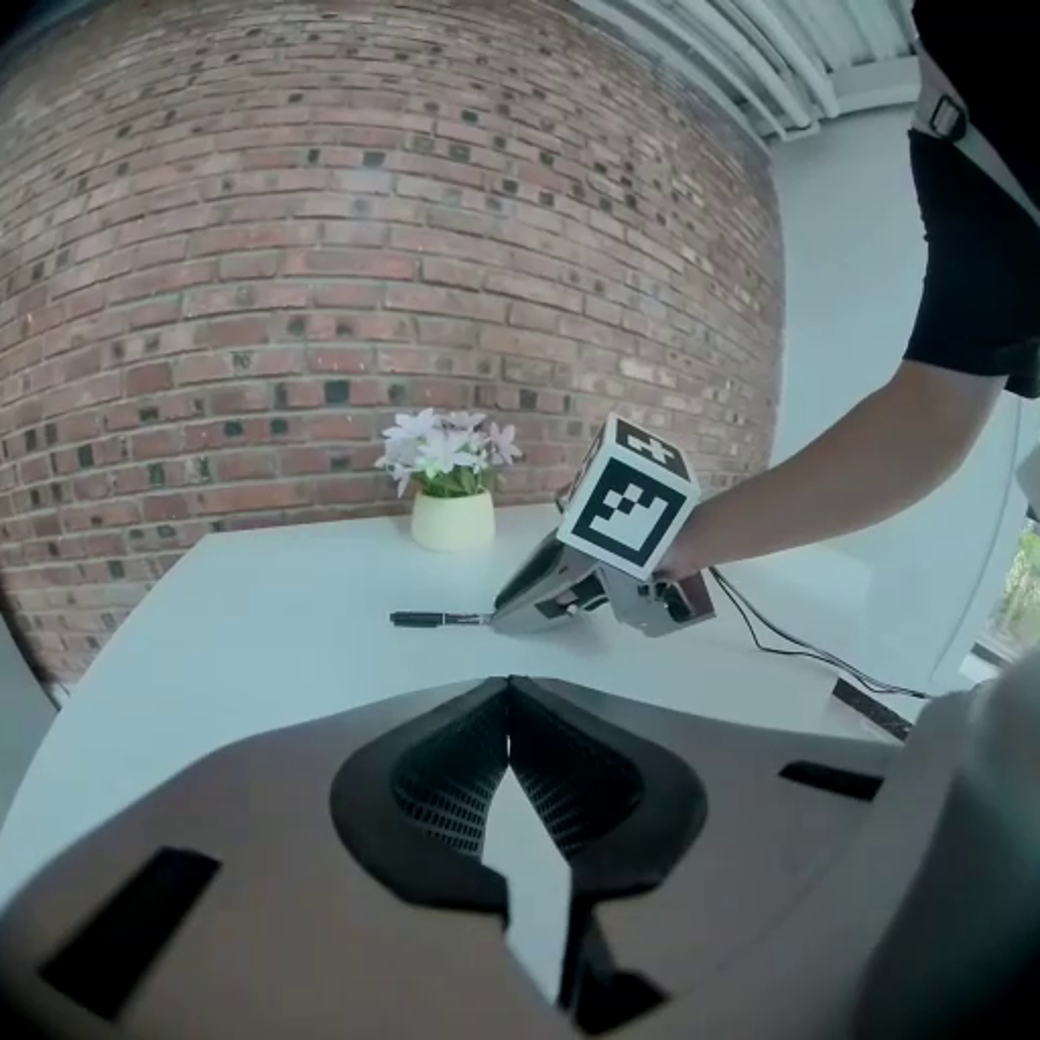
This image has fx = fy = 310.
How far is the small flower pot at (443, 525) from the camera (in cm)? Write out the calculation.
Real span ~ 12.4 cm
Edges: (411, 523), (494, 521)
Span in pixels = sqrt((494 - 411)**2 + (523 - 521)**2) = 83 px
Depth = focal length * real span / span in pixels = 310 * 12.4 / 83 = 46.3 cm
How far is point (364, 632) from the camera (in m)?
0.26
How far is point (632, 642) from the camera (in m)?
0.27
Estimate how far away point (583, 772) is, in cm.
6.8
